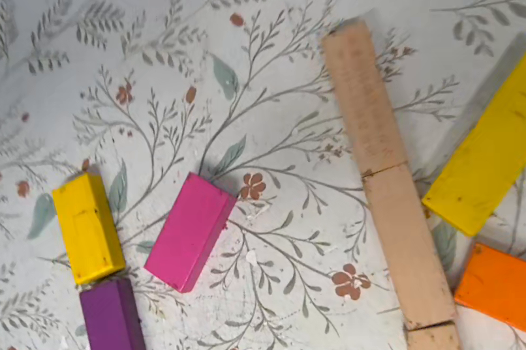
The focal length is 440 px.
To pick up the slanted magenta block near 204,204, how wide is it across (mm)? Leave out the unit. 32
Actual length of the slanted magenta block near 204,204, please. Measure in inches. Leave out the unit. 2.4
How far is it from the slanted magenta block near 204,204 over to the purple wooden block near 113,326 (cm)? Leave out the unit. 9.0
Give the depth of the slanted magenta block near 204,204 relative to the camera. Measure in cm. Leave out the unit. 25.3
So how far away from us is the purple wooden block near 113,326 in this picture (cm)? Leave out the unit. 26.6
